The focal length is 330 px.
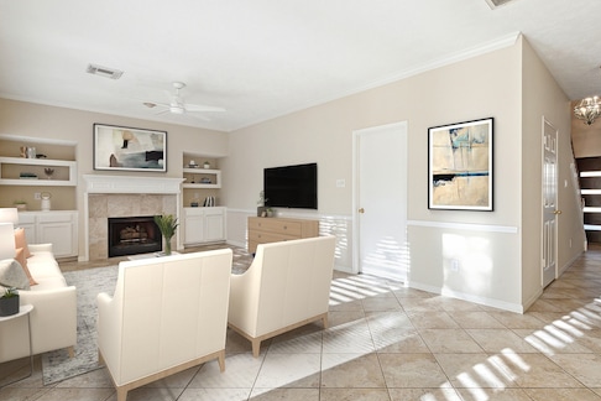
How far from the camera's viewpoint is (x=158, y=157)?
7074 millimetres

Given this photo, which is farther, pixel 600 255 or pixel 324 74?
pixel 600 255

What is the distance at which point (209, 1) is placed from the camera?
280cm

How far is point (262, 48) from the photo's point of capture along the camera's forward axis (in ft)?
12.0

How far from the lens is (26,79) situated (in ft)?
16.1

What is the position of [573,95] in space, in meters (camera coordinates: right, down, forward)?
(4.48, -1.72, 5.06)

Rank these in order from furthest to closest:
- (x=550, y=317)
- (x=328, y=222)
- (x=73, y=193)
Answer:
(x=73, y=193), (x=328, y=222), (x=550, y=317)

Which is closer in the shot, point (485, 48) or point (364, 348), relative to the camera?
point (364, 348)

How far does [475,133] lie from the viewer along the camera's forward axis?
352 cm

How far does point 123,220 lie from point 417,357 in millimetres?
6239

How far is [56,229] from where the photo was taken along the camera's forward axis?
19.9ft

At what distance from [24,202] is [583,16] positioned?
321 inches

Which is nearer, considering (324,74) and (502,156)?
(502,156)

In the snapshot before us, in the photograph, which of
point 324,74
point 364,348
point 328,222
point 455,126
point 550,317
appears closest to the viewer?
point 364,348

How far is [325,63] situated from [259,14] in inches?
50.2

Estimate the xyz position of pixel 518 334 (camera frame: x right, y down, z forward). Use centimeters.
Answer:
(191, 117, 276)

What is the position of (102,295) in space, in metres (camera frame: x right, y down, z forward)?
(-1.31, 0.63, 2.35)

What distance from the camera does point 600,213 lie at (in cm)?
718

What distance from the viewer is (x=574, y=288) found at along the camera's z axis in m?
4.02

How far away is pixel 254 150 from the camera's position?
715cm

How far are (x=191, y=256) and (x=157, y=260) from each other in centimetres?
20

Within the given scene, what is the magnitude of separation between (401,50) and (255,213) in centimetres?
460

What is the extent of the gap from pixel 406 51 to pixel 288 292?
2878 millimetres
